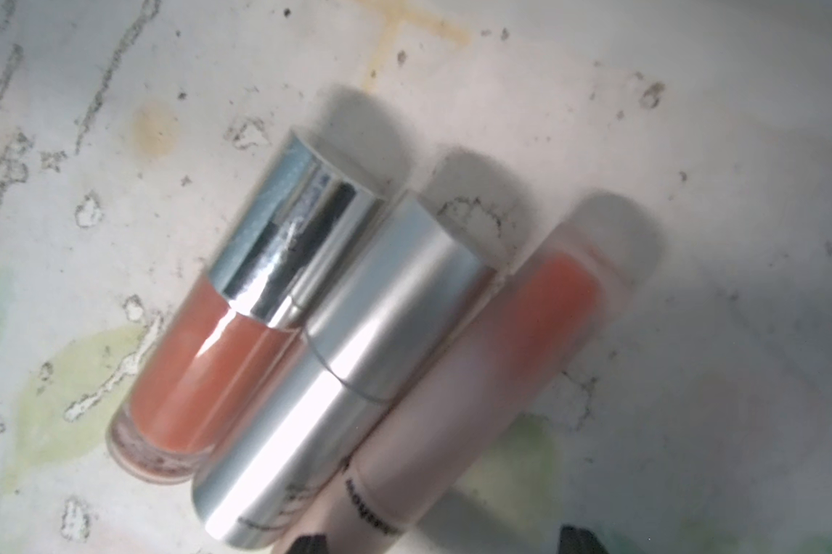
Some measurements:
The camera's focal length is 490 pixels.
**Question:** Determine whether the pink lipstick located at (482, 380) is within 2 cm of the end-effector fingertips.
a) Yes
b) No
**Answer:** b)

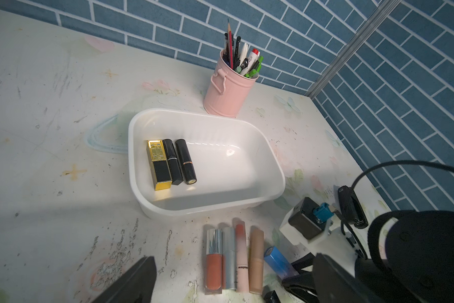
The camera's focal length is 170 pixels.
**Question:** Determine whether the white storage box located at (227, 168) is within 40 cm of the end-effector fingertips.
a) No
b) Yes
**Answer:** b)

